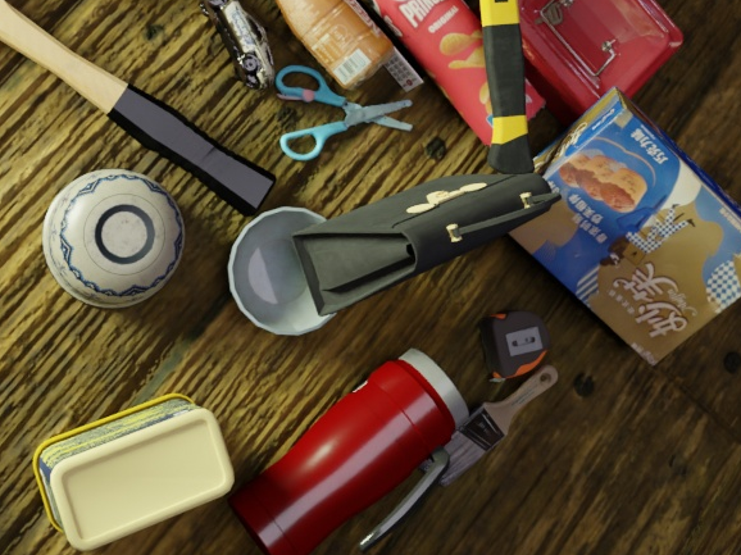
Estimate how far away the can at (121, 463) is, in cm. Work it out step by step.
Edges: (43, 502), (222, 435)
Actual span ~ 14.7 cm
Apparent span = sqrt((222 - 43)**2 + (502 - 435)**2) = 191 px
Focal length ~ 1180 px
Distance from the camera = focal length * actual span / apparent span = 1180 * 14.7 / 191 = 90.8 cm
